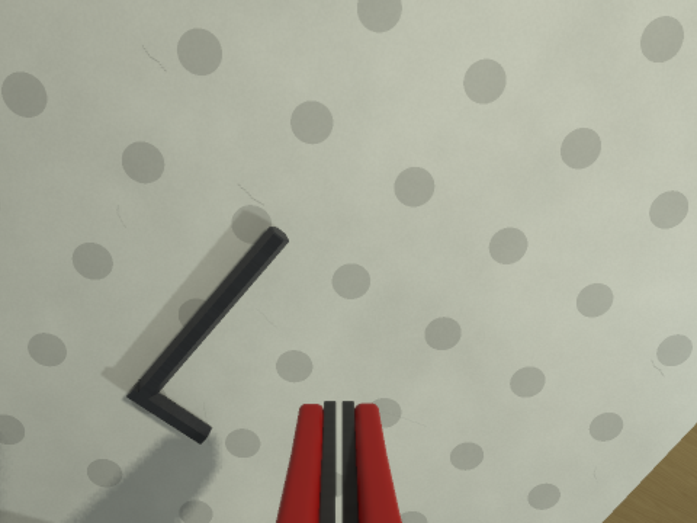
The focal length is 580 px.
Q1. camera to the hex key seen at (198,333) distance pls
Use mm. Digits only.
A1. 181

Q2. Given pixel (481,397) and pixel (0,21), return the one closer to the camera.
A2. pixel (0,21)

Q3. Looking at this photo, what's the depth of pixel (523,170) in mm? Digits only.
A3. 172

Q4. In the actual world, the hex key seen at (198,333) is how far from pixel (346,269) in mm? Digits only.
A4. 50

